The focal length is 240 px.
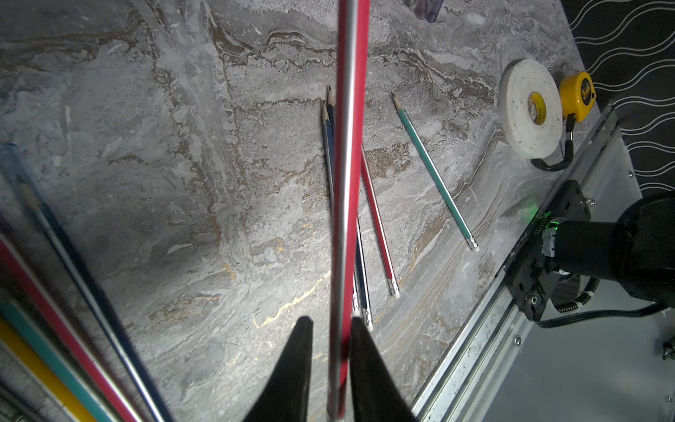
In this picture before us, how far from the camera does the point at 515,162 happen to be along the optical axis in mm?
302

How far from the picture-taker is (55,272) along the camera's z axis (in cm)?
13.4

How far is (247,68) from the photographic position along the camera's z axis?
0.178m

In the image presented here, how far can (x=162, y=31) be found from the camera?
0.158 m

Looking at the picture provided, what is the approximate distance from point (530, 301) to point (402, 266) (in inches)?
7.32

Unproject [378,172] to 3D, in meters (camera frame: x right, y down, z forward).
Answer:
(0.043, -0.024, 0.220)

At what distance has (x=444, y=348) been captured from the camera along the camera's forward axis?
24.6 cm

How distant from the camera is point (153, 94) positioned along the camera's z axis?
0.509ft

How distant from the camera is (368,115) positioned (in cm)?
21.8

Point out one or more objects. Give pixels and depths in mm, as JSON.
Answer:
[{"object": "red pencil", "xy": [347, 182], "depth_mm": 68}]

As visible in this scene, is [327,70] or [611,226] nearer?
[327,70]

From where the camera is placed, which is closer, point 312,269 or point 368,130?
point 312,269

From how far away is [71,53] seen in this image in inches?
5.51

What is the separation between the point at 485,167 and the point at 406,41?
0.161 meters

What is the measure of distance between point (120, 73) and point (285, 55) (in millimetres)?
111

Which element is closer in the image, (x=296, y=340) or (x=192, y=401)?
(x=296, y=340)

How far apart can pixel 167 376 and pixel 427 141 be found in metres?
0.280

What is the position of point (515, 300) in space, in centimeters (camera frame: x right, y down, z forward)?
(22.4, 11.6, 28.8)
